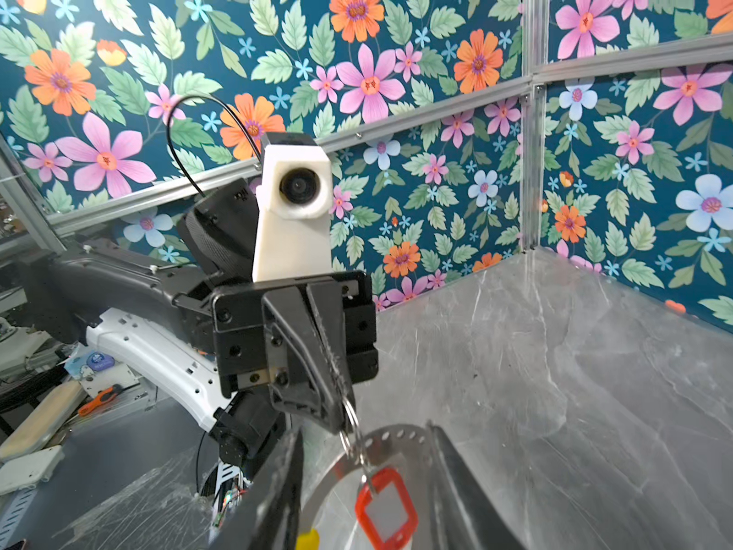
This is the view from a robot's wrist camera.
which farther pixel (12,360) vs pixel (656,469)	pixel (12,360)
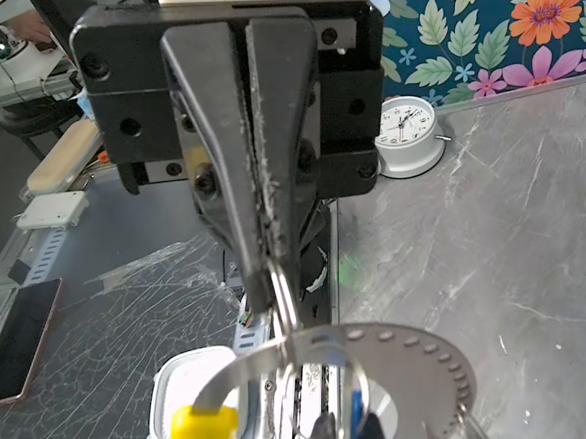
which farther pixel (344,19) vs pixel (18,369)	pixel (18,369)
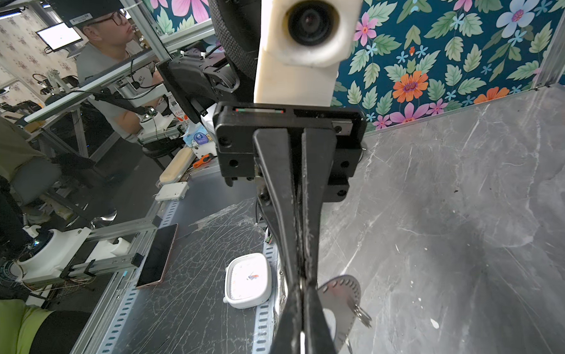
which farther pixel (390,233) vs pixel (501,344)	pixel (390,233)
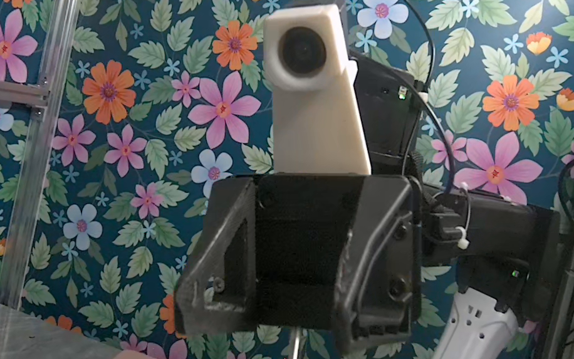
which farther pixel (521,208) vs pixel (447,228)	pixel (521,208)
